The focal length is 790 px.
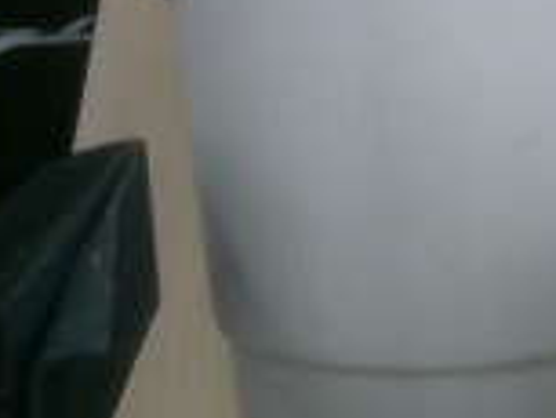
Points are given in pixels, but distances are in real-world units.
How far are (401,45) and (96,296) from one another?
0.137 feet

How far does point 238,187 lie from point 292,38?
0.070 ft

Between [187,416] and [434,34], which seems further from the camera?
[187,416]

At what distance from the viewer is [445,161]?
0.09 metres

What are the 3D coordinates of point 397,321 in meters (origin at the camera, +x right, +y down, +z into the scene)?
(0.015, 0.013, 0.096)

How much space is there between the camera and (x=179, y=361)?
7.65 inches

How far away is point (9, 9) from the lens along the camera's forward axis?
391mm

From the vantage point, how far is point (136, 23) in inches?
8.35

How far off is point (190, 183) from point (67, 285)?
0.419 ft

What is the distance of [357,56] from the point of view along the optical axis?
0.09 m

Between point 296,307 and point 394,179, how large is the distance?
0.073ft

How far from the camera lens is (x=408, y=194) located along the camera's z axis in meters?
0.09

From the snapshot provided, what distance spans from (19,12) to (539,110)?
352mm

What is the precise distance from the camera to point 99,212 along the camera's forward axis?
83mm

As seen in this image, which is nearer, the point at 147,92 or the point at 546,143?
the point at 546,143

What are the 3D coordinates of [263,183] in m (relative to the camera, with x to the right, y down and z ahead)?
(-0.002, -0.003, 0.099)

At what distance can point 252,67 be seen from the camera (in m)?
0.10

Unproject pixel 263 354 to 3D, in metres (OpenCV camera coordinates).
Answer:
(-0.002, 0.019, 0.109)

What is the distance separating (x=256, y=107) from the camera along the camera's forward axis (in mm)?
96

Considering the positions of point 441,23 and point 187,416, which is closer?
point 441,23

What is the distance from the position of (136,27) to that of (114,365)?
0.478 feet
